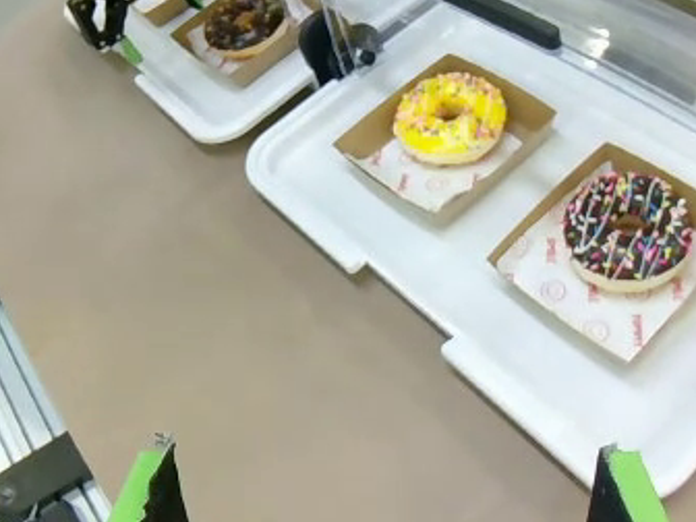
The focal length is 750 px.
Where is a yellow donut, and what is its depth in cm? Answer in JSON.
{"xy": [452, 117], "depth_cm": 62.5}
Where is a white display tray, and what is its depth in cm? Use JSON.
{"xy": [668, 407], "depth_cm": 44.7}
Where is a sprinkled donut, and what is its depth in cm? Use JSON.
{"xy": [626, 220], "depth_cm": 49.9}
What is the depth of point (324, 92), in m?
0.68
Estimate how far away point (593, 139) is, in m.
0.59
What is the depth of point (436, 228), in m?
0.58
